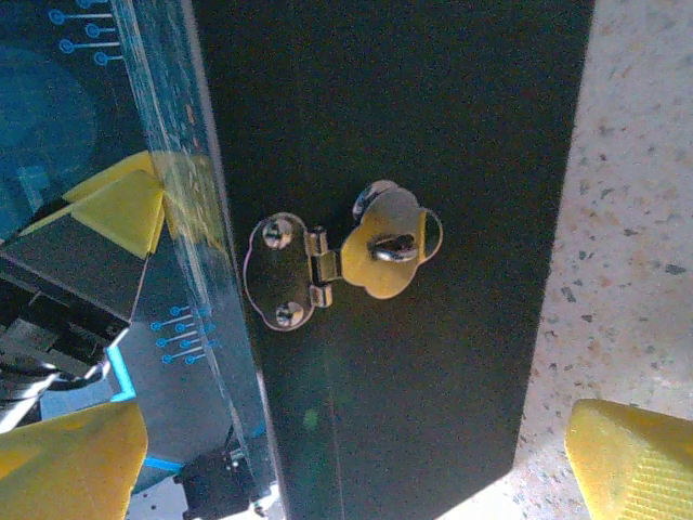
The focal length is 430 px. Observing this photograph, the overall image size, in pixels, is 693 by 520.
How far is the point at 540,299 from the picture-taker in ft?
0.40

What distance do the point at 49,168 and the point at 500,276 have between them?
2.411ft

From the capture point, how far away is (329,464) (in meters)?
0.10

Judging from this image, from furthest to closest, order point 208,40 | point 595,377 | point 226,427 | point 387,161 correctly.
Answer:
point 226,427, point 595,377, point 387,161, point 208,40

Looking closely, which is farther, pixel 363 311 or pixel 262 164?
pixel 363 311

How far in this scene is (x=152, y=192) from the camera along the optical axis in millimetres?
205

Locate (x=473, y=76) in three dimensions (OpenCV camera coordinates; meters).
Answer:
(0.025, -0.037, 0.082)

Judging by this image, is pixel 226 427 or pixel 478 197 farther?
pixel 226 427

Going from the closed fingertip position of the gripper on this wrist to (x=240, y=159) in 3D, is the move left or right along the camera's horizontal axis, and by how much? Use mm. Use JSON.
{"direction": "left", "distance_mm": 18}

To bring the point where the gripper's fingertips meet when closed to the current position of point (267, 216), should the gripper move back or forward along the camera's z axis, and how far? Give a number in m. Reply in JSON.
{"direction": "back", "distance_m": 0.020}

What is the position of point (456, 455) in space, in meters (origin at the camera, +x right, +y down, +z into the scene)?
(0.034, 0.060, 0.132)

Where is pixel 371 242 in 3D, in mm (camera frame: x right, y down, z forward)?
(5, -4, 81)

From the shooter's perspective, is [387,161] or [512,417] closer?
[387,161]

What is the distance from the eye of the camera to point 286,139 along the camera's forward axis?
0.227 feet

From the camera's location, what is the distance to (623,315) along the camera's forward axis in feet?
0.34

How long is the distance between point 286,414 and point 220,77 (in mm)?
66

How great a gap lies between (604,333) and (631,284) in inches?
0.64

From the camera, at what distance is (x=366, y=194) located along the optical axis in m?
0.08

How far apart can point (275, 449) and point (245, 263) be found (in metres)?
0.04

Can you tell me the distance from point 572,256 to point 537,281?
0.01 metres

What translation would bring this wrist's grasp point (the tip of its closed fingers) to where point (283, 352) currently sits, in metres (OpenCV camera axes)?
(-0.014, -0.017, -0.009)

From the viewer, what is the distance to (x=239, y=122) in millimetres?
65

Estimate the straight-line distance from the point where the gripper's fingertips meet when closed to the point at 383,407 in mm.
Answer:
14

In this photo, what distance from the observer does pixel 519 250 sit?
0.11m

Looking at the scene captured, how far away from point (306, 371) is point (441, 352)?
0.04 m

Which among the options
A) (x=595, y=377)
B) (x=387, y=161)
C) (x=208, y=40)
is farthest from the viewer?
(x=595, y=377)

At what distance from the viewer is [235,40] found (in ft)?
0.20
